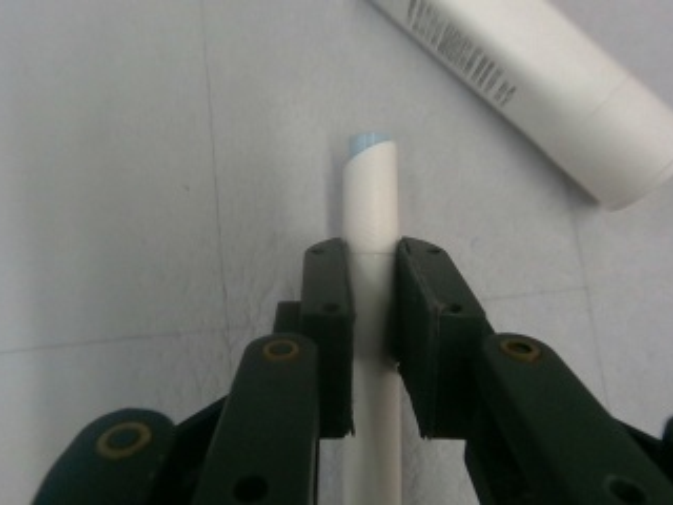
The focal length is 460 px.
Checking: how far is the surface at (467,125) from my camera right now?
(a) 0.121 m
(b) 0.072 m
a
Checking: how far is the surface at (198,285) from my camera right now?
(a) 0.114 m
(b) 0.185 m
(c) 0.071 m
a
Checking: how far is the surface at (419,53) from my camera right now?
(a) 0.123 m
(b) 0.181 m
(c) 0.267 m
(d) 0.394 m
a
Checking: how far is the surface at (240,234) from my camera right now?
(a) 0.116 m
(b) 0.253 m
a
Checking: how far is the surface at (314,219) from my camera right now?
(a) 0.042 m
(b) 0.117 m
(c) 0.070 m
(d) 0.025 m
b
